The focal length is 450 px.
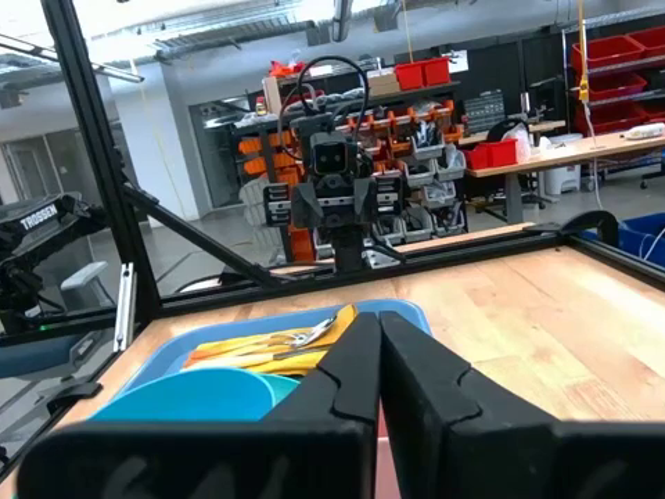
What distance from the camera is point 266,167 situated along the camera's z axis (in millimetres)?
2764

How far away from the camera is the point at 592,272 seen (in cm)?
61.6

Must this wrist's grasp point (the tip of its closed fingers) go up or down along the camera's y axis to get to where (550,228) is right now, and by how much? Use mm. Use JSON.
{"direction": "up", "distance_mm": 56}

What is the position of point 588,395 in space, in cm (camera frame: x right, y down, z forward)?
(21.5, 12.3, 37.5)

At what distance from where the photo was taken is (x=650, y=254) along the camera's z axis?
7.886 feet

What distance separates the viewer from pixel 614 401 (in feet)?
1.187

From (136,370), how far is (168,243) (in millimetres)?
4119

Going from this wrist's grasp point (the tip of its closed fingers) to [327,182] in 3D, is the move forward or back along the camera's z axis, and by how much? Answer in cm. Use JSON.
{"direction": "forward", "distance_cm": 47.3}

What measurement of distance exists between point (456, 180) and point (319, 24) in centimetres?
349.5

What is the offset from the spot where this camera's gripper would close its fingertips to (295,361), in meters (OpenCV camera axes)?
(-0.052, 0.105, 0.391)

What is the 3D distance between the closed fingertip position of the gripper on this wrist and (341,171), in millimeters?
492

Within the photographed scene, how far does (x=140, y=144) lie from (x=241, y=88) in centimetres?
136.2

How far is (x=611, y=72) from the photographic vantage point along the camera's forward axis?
12.457 feet

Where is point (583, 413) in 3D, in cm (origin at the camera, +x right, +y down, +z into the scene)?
(20.0, 13.1, 35.4)

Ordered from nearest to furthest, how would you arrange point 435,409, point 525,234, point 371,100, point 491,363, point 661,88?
point 435,409 < point 491,363 < point 525,234 < point 371,100 < point 661,88

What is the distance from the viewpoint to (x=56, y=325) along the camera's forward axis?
807mm

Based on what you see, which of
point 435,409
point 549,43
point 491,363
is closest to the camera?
point 435,409

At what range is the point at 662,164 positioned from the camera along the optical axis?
156.02 inches

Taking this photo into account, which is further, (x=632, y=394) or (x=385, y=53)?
(x=385, y=53)

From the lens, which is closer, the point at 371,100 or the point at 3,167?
the point at 371,100

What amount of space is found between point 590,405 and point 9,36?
180.78 inches

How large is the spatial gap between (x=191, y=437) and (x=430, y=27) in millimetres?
5318

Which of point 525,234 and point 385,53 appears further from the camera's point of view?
point 385,53

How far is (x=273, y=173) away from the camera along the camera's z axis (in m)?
2.748

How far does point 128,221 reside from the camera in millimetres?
730

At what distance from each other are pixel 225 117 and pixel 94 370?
5.067 metres

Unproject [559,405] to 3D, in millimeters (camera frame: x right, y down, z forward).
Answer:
(188, 130, 371)
